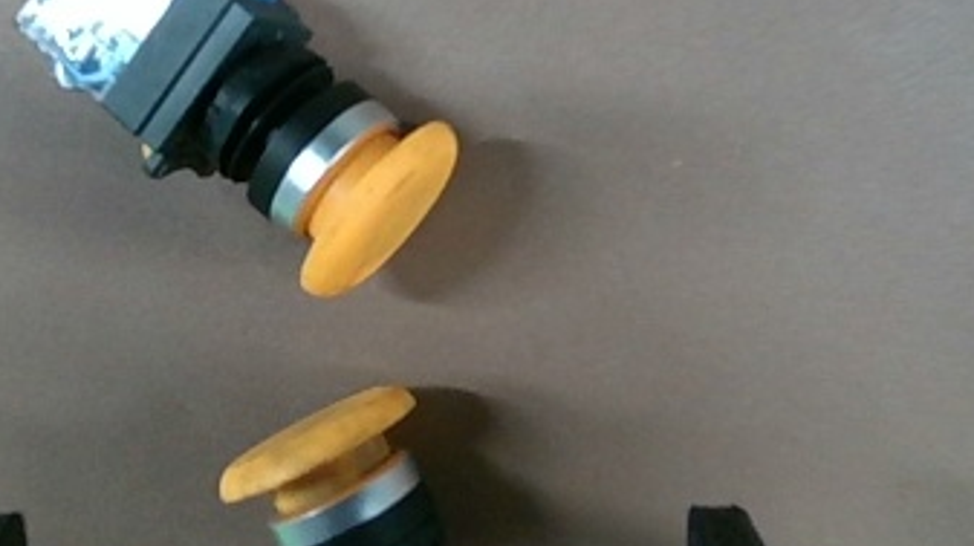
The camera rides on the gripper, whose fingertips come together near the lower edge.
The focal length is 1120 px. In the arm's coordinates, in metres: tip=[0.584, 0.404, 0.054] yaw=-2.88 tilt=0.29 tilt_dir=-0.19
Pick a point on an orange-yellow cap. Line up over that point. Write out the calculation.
Orange-yellow cap: pixel (380, 192)
Where the gripper would land: (418, 471)
Error right in the image ≈ -0.002 m
Error up in the image ≈ 0.049 m
Image right, in the arm's axes = (cos(yaw), sin(yaw)) = (cos(-2.88), sin(-2.88)) = (-0.966, -0.259)
Image up, in the arm's axes = (-sin(yaw), cos(yaw)) = (0.259, -0.966)
Move = error right * image right + error up * image up = -0.002 * (-0.966, -0.259) + 0.049 * (0.259, -0.966) = (0.015, -0.047) m
New position = tip + move = (0.584, 0.404) + (0.015, -0.047) = (0.599, 0.357) m
Distance to move = sqrt(0.015^2 + (-0.047)^2) = 0.049 m
Lined up already (within 0.02 m)? 0.049 >= 0.02, so no
